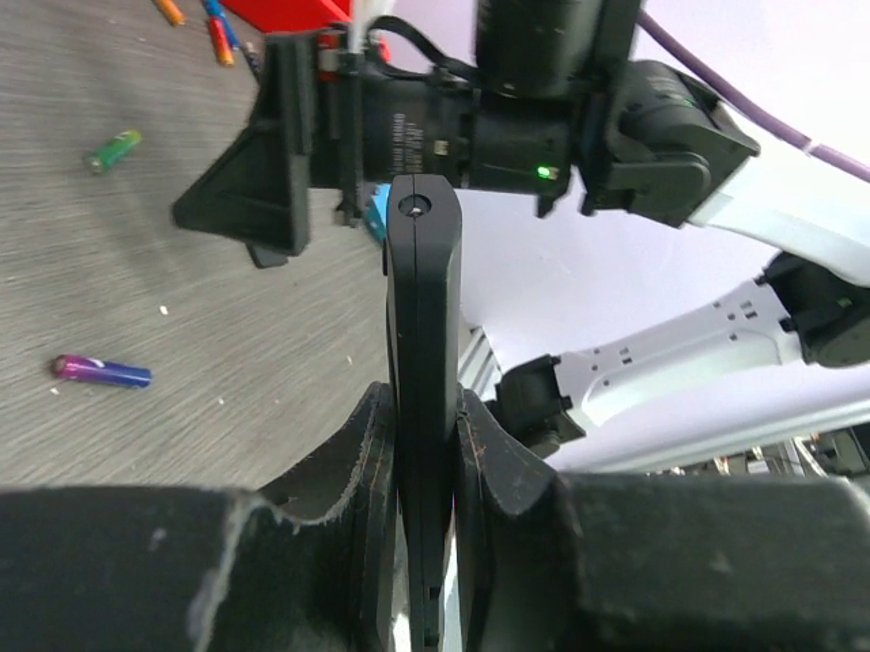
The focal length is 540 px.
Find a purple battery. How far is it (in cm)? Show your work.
Location: (71, 367)
Edge pixels: (52, 364), (151, 379)
Size in pixels = sqrt((151 - 52)^2 + (379 - 364)^2) = 100 px
Actual size ≈ 4.4 cm
Distance = focal length * actual size / size in pixels = 540 * 4.4 / 100 = 23.8 cm
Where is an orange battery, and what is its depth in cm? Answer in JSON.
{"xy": [215, 26], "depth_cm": 44.4}
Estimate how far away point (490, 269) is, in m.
0.817
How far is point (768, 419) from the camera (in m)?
0.788
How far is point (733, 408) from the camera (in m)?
0.797
